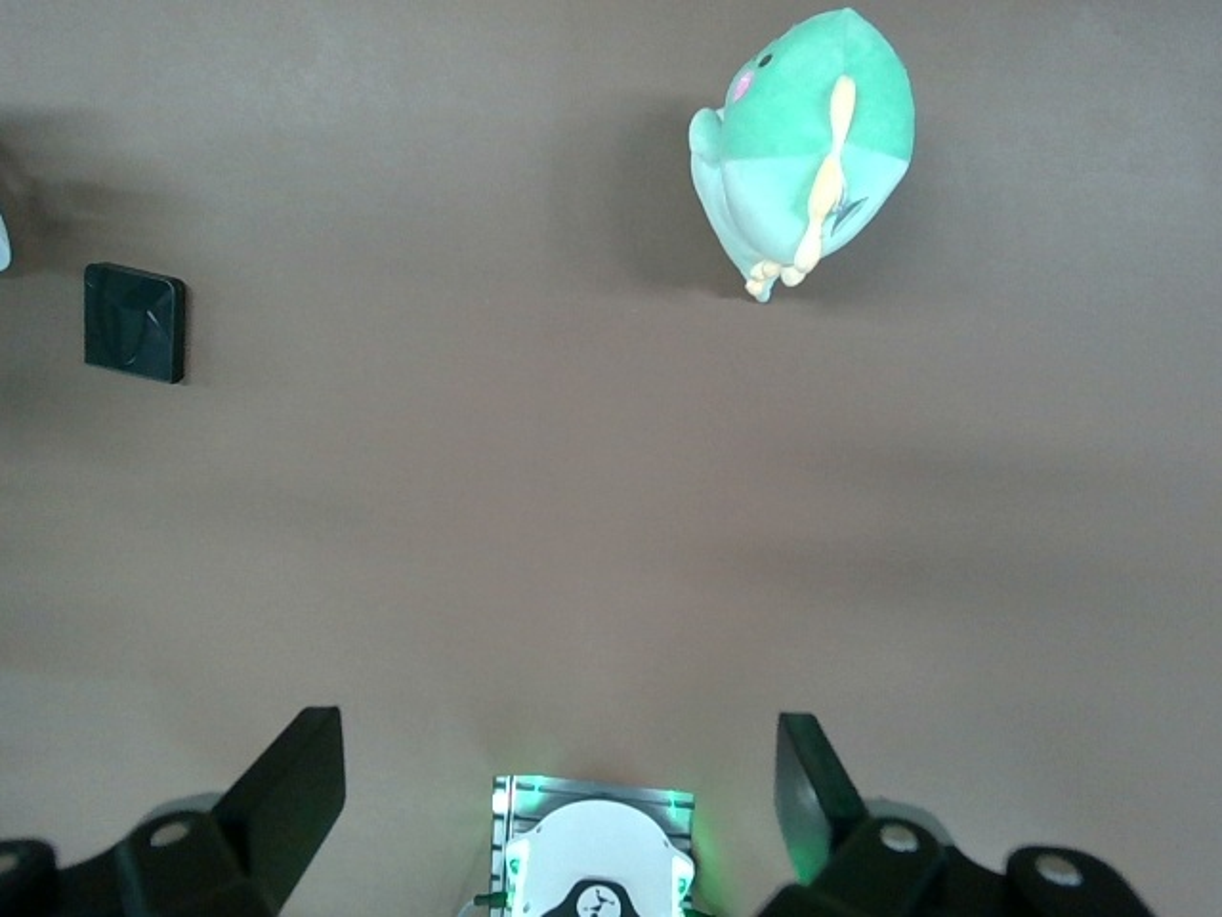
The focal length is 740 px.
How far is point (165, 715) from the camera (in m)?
0.71
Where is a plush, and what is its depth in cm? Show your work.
Pixel: (804, 151)
Edge pixels: (739, 72), (866, 224)
Span in the image = sqrt((866 - 739)^2 + (224 - 72)^2) = 198 px
Physical span: about 10.7 cm
Depth = focal length * physical span / span in the image = 740 * 10.7 / 198 = 40.0 cm
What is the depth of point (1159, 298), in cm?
55.7
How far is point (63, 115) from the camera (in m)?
0.55
